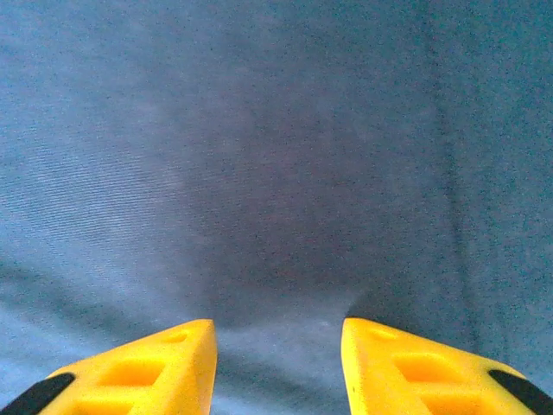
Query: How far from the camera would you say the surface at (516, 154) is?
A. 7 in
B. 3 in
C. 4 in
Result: B.
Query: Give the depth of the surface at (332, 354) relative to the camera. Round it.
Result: 4 in
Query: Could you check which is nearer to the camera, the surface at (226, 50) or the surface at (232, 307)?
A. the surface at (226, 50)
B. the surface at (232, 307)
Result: A.
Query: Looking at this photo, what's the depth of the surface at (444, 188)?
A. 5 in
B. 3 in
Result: B.
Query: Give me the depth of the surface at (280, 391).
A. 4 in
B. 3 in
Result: A.
